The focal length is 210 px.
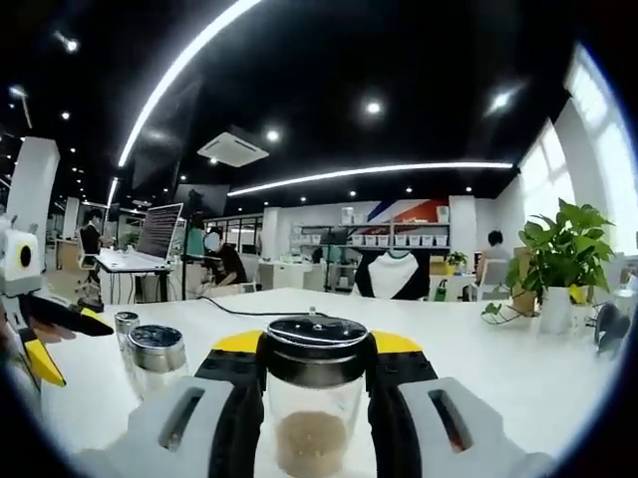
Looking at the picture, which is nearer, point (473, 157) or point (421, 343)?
point (421, 343)

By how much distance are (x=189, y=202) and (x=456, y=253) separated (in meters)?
3.366

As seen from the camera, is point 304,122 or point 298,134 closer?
point 304,122

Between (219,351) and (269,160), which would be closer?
(219,351)

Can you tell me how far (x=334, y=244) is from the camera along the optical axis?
3956mm

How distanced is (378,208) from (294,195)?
2.400 m

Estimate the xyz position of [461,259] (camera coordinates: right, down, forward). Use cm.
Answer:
(199.4, 29.0, 242.0)

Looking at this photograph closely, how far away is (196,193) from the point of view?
1.796 metres

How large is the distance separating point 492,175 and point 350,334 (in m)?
5.436

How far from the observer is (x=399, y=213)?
516.2 cm

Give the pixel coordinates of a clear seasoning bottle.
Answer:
(315, 397)

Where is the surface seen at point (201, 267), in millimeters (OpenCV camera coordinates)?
(-1284, 321, 2078)

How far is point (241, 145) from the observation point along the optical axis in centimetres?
284.2

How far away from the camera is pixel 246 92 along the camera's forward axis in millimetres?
2097

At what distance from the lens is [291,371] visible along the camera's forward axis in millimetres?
84

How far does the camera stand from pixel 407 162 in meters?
3.844

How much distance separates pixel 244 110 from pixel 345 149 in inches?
76.92

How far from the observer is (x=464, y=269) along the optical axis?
2.413m
